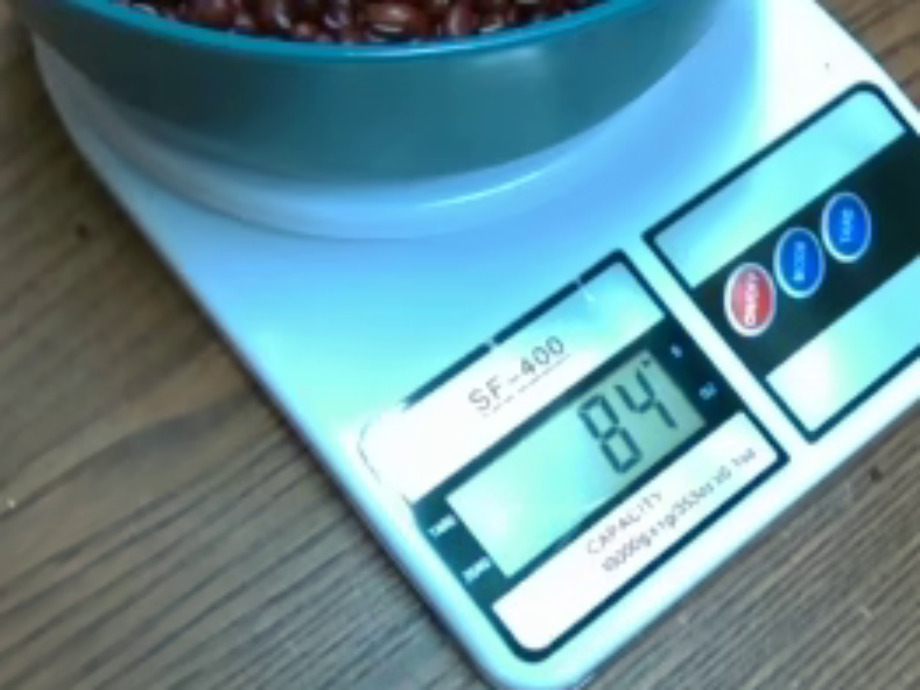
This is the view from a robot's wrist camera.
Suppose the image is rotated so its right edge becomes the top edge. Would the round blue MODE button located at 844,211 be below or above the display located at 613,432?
above
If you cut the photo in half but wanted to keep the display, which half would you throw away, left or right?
left
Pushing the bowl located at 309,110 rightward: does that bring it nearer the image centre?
yes
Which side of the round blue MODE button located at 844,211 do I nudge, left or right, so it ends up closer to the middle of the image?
right
